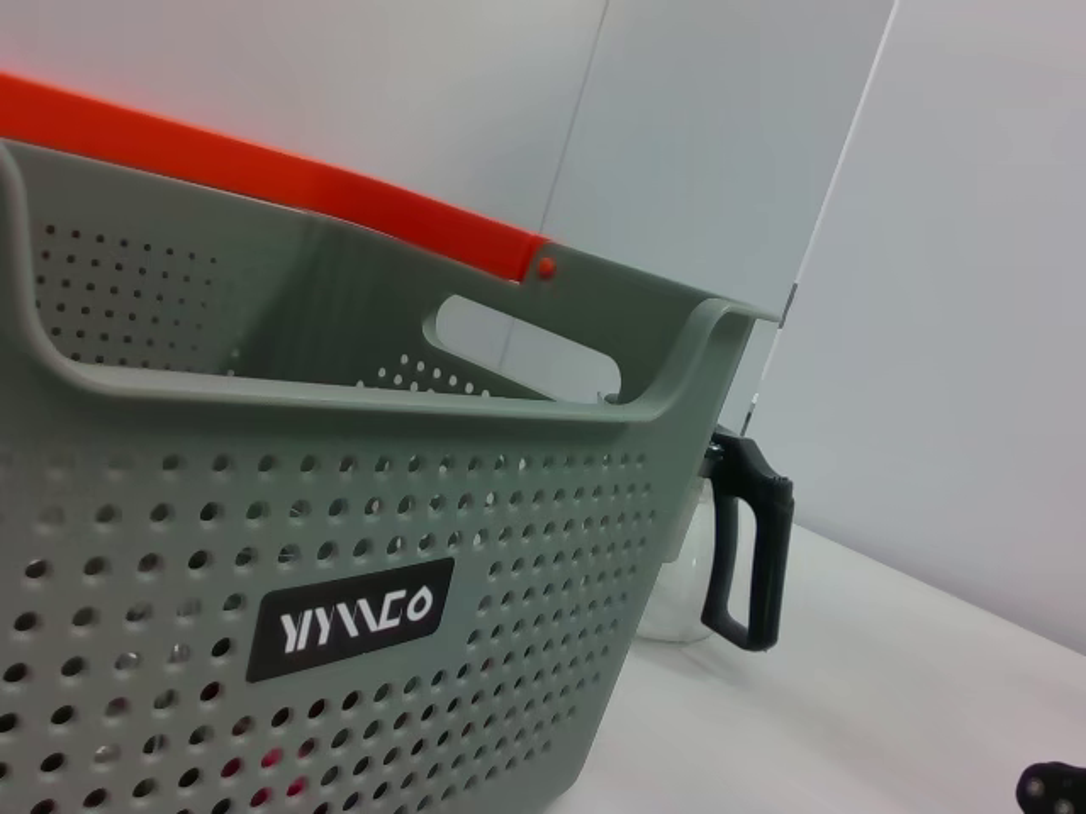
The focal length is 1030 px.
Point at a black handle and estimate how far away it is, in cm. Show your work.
Pixel: (740, 475)
Edge pixels: (746, 648), (748, 440)
Size in the image = √((748 - 746)² + (648 - 440)²) = 208 px
Real size ≈ 10.9 cm
Distance = focal length × real size / size in the image = 1030 × 10.9 / 208 = 54.0 cm
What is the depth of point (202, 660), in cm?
21.3
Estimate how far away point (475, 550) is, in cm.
26.8
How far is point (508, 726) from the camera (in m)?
0.316
